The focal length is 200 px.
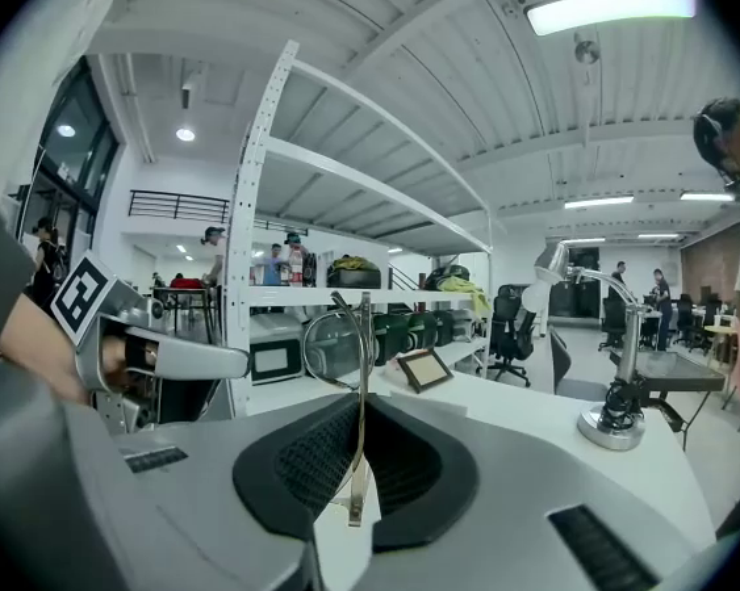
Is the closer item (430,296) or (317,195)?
(317,195)

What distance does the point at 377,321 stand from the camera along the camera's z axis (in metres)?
1.007

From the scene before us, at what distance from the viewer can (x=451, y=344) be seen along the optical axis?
4.791 ft

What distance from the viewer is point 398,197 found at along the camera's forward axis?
0.780 metres

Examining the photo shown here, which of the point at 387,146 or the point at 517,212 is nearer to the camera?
the point at 387,146

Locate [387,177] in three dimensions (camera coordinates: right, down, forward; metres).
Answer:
(0.128, -0.860, 1.317)

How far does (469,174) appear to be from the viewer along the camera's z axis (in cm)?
251.2

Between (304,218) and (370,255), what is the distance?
10.401 feet

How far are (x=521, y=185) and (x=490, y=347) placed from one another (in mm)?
2839

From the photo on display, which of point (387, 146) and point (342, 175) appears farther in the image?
point (387, 146)

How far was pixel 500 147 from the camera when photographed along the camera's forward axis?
192.2cm

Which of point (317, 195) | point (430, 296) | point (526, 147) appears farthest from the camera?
point (526, 147)

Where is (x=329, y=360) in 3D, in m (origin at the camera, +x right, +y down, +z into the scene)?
(-0.163, 0.262, 0.764)

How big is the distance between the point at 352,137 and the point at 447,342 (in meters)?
1.513

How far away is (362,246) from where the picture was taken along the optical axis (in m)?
4.270

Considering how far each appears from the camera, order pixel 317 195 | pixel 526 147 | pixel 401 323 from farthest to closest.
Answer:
1. pixel 526 147
2. pixel 401 323
3. pixel 317 195

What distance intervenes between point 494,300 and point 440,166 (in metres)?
2.223

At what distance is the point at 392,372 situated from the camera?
0.571 meters

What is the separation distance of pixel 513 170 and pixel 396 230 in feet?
8.793

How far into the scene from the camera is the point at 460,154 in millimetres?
2230

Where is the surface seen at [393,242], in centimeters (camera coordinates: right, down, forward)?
(19.0, -42.5, 154.3)

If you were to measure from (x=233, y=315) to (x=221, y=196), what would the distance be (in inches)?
268.07

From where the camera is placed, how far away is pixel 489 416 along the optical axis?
360 millimetres
